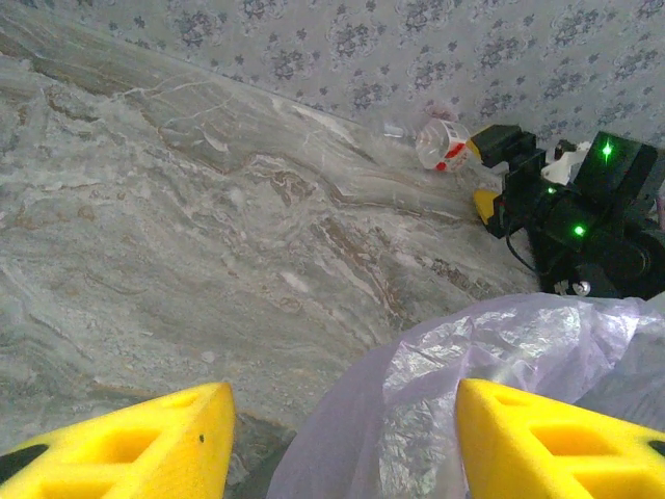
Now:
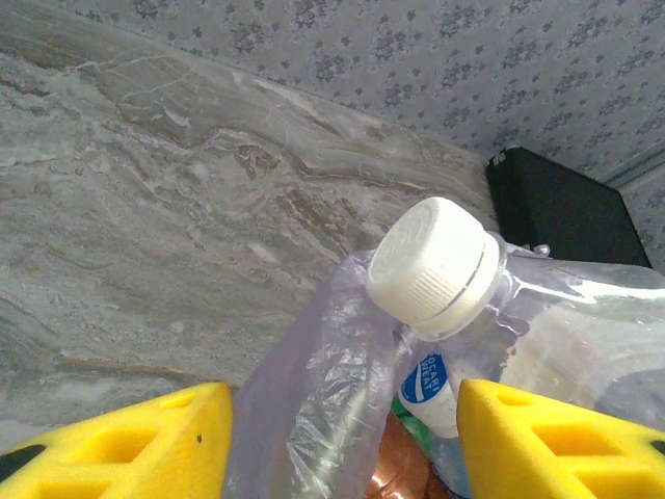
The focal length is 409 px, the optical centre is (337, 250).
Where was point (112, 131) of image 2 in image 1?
[154, 156]
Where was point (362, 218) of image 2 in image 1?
[395, 248]
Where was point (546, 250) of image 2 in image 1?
[586, 287]
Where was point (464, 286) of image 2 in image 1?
moved
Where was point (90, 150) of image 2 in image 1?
[132, 175]
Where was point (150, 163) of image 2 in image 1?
[188, 189]
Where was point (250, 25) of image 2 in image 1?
[292, 53]
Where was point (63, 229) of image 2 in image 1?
[103, 253]
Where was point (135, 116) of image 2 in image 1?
[176, 142]
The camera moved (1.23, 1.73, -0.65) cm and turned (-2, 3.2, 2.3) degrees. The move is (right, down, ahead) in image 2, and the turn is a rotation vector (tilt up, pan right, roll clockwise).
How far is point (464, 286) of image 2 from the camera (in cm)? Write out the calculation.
Same point in image 1: it moved, so can't triangulate
Depth by eye ≈ 12.9 cm
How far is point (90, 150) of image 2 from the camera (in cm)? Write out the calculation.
Same point in image 1: (132, 175)
Lens distortion: small
With the camera's turn undone = (132, 175) rotated by (2, -3.2, -2.3) degrees = (98, 167)
Shift in y = 167 - 150 = 17 px
Pixels from centre = 167 - 250 = -83 px
Depth = (focal length · move down - pixels from centre · move ahead) / shift = (409 · 1.73 - (-83) · (-0.65)) / 17 = (707.57 - 53.95) / 17 = 653.62 / 17 = 38.4 cm
